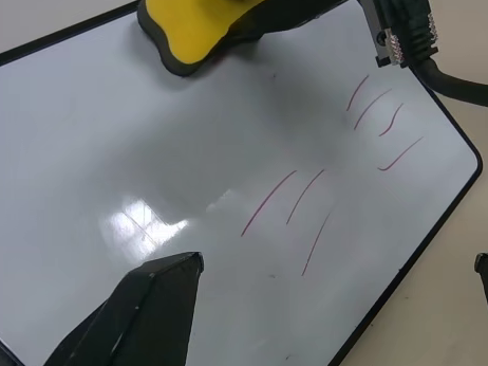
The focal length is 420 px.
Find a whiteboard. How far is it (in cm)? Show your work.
Pixel: (128, 134)
Edge pixels: (41, 50), (358, 334)
Apparent span = √((358 − 41)² + (334 − 50)²) = 426 px
Physical span ≈ 21.0 cm
Depth = focal length × physical span ÷ apparent span = 420 × 21.0 ÷ 426 = 20.7 cm
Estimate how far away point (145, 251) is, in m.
0.188
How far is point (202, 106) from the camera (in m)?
0.218
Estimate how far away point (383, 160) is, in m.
0.281
